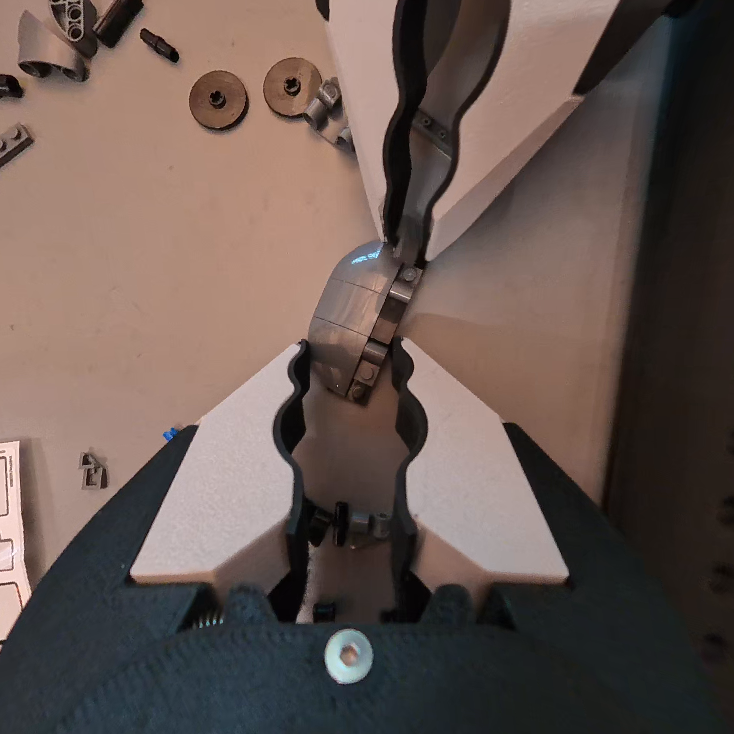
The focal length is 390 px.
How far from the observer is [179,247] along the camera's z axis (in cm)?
16.1

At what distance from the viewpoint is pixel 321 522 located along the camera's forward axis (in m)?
0.145

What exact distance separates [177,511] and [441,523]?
0.048 metres

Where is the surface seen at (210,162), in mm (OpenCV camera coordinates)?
(-65, -84, 163)

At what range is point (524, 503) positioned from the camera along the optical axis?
0.242 ft

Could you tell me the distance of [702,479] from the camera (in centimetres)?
12.9

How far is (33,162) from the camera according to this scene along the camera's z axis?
0.165 m

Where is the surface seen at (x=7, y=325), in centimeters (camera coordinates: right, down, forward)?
(-15.3, -1.7, 16.1)

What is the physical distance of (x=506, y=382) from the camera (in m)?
0.153

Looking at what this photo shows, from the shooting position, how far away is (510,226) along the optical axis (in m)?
0.158

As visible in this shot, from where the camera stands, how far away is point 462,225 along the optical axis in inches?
5.05

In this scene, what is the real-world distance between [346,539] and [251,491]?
8.8 cm

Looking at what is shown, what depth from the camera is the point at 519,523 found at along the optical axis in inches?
2.76

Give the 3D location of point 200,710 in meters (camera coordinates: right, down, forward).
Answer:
(-0.019, 0.039, 0.042)

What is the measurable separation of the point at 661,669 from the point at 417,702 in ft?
0.110

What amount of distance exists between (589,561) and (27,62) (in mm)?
252

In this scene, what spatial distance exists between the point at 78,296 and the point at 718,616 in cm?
25.9
